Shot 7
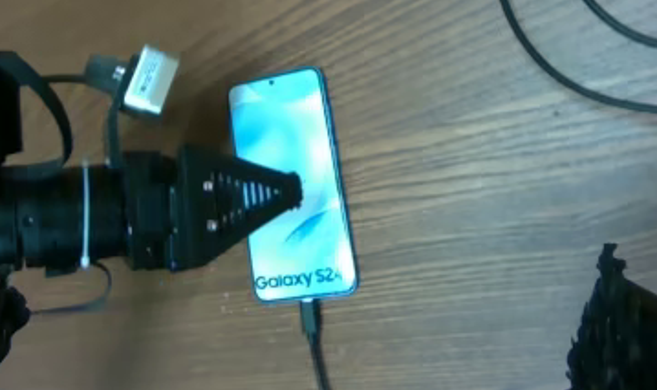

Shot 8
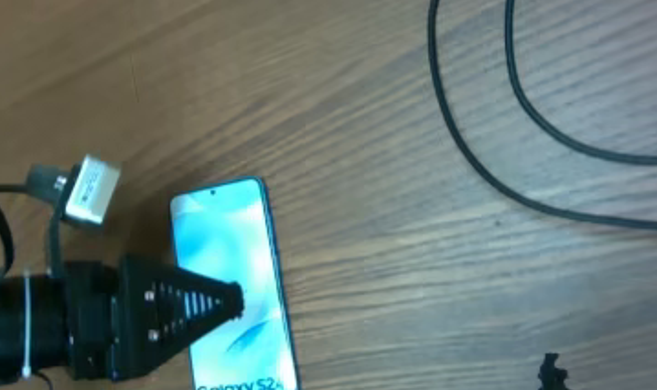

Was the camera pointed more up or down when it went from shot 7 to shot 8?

up

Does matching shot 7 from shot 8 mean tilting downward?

yes

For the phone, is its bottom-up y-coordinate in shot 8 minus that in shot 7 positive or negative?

negative

